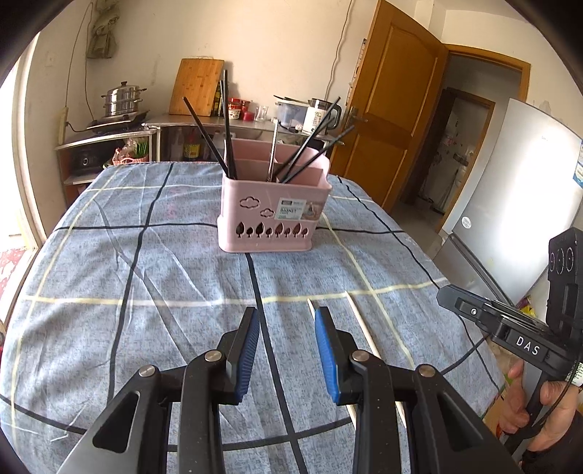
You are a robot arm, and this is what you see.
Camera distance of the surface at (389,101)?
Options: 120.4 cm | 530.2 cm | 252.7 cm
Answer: 120.4 cm
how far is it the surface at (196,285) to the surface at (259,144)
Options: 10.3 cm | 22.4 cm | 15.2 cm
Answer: 22.4 cm
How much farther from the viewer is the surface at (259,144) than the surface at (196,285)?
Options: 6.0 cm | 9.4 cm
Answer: 6.0 cm
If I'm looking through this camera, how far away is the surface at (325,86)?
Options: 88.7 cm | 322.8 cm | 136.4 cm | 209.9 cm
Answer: 136.4 cm
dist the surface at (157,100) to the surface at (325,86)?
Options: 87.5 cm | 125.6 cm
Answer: 125.6 cm
